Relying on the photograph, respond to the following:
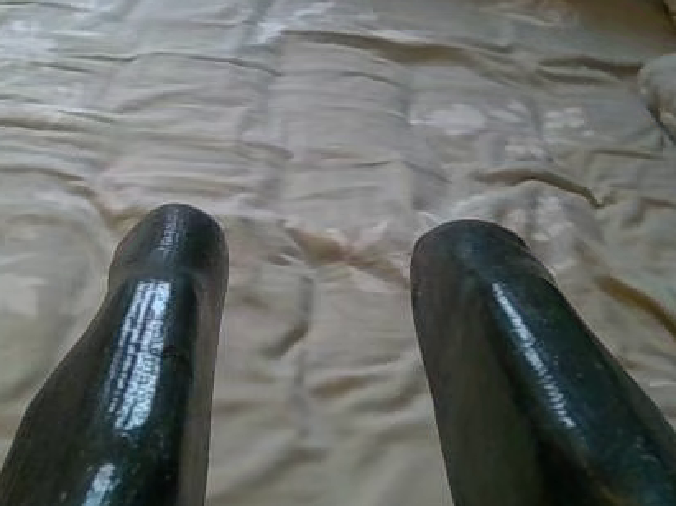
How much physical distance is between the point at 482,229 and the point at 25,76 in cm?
55.9

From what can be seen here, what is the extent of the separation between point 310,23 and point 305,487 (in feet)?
1.756

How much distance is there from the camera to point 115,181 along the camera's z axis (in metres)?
0.482

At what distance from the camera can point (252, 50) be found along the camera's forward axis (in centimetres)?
66.6

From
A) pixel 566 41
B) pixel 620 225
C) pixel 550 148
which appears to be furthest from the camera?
pixel 566 41

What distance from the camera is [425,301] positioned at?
0.102 meters

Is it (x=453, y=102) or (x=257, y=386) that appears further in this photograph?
(x=453, y=102)

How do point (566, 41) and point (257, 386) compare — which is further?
point (566, 41)

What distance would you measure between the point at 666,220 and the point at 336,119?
30.5 centimetres

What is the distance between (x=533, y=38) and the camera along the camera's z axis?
2.677ft

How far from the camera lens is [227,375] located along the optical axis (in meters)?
0.386

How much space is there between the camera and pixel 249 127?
574mm

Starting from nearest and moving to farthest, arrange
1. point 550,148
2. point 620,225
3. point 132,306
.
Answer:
point 132,306 < point 620,225 < point 550,148

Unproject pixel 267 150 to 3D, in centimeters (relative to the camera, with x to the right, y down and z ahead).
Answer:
(-6.1, -8.7, 55.4)

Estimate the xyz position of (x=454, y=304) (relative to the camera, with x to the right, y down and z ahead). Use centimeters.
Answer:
(1.4, 0.6, 8.6)

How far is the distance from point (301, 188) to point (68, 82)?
9.09 inches

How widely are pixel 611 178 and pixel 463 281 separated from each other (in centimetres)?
61.8

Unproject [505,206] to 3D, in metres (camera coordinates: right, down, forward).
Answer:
(0.136, -0.039, 0.557)

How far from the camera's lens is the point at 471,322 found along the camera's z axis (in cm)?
8.1

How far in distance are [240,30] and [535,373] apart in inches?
26.65

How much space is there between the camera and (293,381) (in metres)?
0.396

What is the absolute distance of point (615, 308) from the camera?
50.2 centimetres
